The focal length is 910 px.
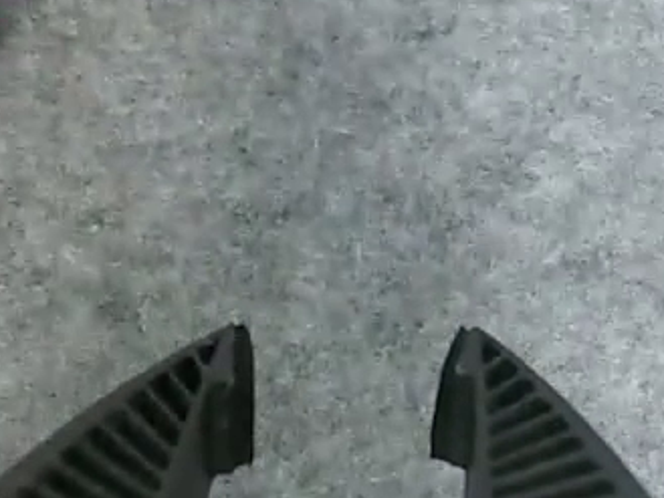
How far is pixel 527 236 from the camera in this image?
0.20 m

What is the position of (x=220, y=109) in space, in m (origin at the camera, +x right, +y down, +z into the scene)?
(-0.024, -0.030, 0.197)

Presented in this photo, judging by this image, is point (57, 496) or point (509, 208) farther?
point (509, 208)

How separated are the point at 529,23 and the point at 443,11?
2.1 cm

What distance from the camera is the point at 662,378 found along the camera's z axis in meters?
0.19

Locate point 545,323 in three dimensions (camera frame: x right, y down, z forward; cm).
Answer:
(4.4, 1.5, 19.0)

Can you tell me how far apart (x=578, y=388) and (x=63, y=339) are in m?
0.10

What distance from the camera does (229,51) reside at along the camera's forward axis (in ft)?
0.66

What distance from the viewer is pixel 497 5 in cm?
21.4

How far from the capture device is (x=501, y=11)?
21.4cm

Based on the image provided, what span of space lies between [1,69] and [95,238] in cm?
4.5

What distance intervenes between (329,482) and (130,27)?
108 mm

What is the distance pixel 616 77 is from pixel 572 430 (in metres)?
0.12

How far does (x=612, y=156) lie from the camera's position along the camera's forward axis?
8.03 inches

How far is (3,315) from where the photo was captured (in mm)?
178

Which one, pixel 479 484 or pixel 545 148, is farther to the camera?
pixel 545 148

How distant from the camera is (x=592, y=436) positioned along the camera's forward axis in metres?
0.11

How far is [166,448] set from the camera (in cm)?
10.8

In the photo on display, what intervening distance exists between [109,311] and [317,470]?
0.05 metres

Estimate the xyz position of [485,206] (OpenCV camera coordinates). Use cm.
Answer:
(3.3, -0.9, 19.7)

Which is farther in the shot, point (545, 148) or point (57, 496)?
point (545, 148)
